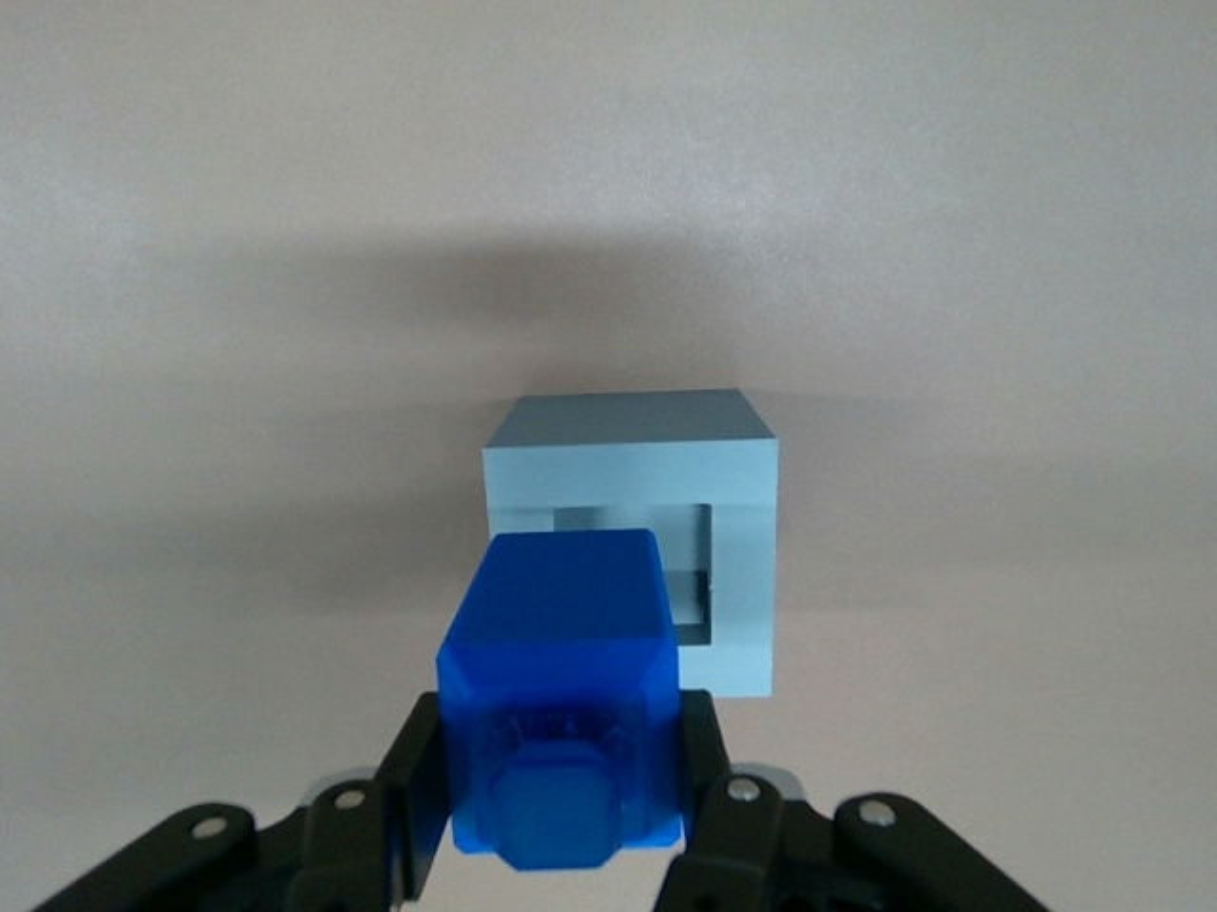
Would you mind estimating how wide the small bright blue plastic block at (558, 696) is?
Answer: 5cm
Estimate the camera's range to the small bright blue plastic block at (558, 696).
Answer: 14cm
